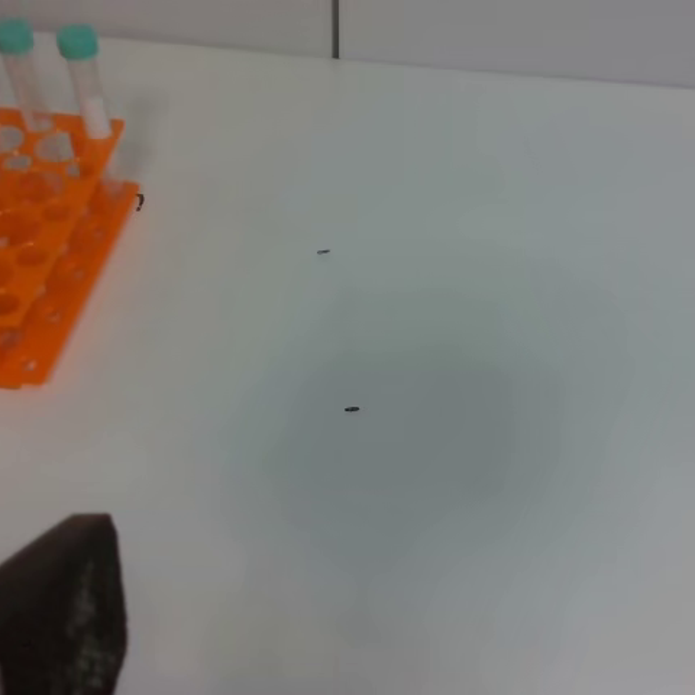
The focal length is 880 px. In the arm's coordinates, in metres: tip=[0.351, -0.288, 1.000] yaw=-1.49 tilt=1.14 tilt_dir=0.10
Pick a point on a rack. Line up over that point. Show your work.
Rack: at (13, 246)
Going straight down, the gripper lands: below the image
Offset right in the image ≈ -0.202 m
Offset up in the image ≈ 0.295 m
Image right, in the arm's axes = (cos(yaw), sin(yaw)) = (cos(-1.49), sin(-1.49)) = (0.081, -0.997)
Image up, in the arm's axes = (-sin(yaw), cos(yaw)) = (0.997, 0.081)
Move = offset right * image right + offset up * image up = -0.202 * (0.081, -0.997) + 0.295 * (0.997, 0.081) = (0.278, 0.225) m
New position = tip + move = (0.351, -0.288) + (0.278, 0.225) = (0.629, -0.063) m
Length of the move = sqrt(0.278^2 + 0.225^2) = 0.358 m
Lined up before moving (within 0.02 m)? 0.358 >= 0.02, so no
